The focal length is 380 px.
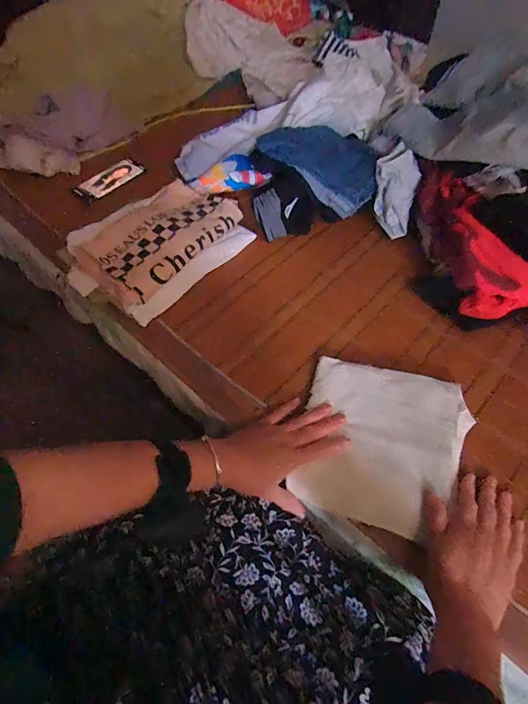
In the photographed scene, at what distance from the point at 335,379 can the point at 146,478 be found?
0.948 ft

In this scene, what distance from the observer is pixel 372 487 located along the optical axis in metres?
0.47

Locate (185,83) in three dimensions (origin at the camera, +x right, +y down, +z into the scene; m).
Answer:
(-0.227, -0.778, 1.106)

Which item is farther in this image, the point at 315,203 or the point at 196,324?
the point at 315,203

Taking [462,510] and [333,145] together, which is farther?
[333,145]

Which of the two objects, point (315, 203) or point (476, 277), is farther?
point (315, 203)

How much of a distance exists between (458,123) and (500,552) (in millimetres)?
667

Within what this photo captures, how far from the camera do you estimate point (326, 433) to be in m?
0.50

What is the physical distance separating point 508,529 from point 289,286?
465 mm

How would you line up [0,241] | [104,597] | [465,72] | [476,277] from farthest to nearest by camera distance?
[0,241]
[465,72]
[476,277]
[104,597]

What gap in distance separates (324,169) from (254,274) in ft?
0.79

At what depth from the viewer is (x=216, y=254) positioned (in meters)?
0.69

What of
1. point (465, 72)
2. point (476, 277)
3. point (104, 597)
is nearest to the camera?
point (104, 597)

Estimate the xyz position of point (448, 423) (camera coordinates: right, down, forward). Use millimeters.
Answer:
(242, 95, 501)

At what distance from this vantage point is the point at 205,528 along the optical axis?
452 mm

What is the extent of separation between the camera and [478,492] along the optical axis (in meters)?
0.46

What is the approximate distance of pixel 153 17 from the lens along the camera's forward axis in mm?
989

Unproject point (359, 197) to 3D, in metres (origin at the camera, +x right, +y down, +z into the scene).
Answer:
(0.180, -0.291, 0.720)

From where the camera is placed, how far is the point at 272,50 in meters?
1.16

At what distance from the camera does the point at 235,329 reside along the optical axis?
62.9 centimetres

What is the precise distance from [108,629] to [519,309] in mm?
686

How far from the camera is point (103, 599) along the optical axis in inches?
15.71

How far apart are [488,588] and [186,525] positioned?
32.6 centimetres
